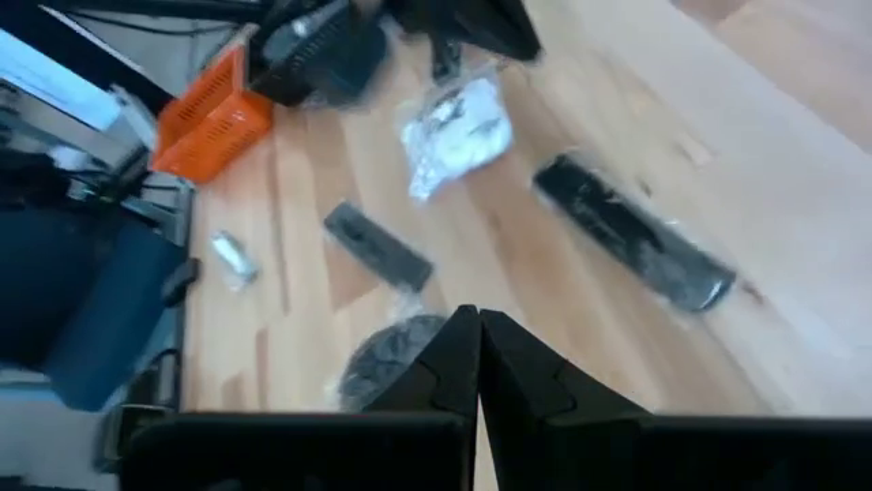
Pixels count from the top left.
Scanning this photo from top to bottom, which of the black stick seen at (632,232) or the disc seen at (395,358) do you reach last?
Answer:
the disc
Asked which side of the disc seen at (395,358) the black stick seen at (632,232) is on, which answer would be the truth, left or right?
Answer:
right
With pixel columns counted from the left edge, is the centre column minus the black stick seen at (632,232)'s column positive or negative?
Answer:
negative
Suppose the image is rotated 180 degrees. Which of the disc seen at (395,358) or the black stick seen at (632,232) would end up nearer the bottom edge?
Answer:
the black stick
